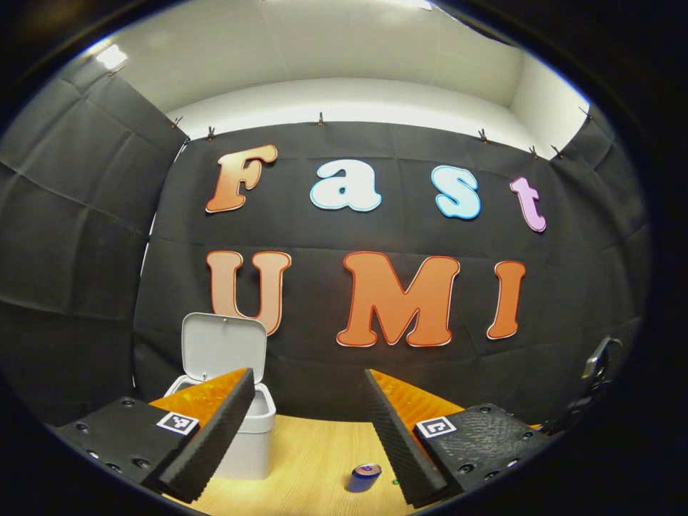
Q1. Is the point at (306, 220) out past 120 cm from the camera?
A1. No

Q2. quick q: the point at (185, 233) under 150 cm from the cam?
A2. Yes

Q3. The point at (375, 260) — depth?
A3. 72.7 cm

